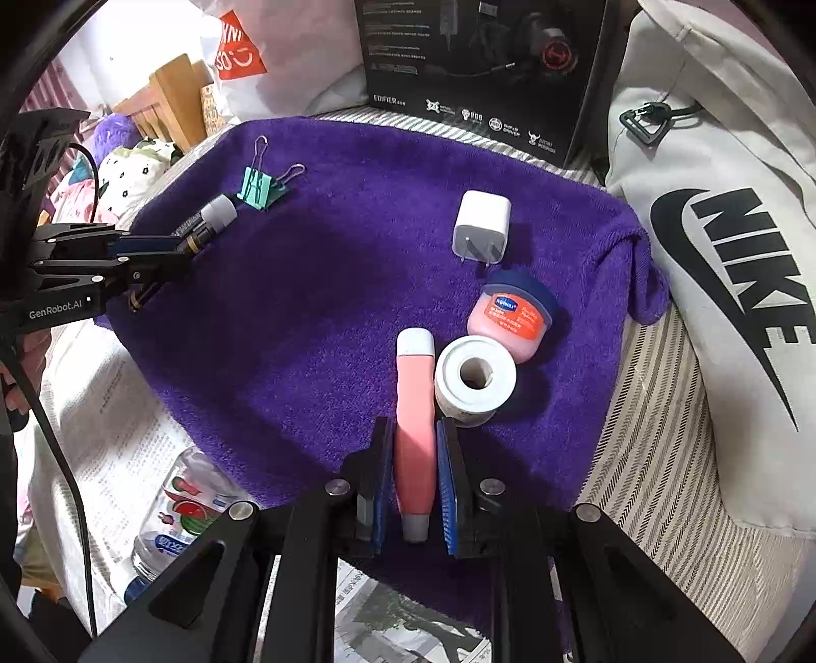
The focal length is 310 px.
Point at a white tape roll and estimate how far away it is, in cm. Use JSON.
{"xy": [474, 378], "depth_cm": 11.5}
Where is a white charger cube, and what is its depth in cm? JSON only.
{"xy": [483, 222], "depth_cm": 14.2}
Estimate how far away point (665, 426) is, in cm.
12.5
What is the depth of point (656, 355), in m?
0.141
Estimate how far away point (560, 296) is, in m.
0.149
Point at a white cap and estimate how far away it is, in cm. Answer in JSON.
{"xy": [414, 339], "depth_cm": 13.3}
